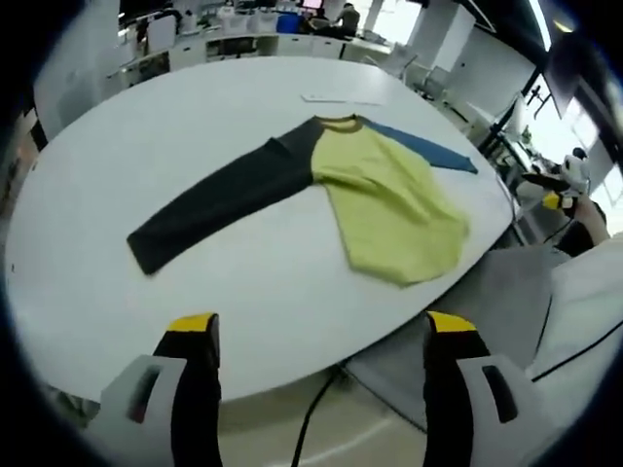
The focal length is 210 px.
Comparing the tabletop at <243, 281> with the spot at <340, 67>, the nearer to the camera is the tabletop at <243, 281>.
From the spot at <262, 58> to the tabletop at <243, 281> it is 104 cm.
The direct distance between the spot at <392, 257> and the spot at <350, 168> works out to 18 cm.
Between the spot at <262, 58> and the spot at <327, 364>, the one that comes first in depth is the spot at <327, 364>.
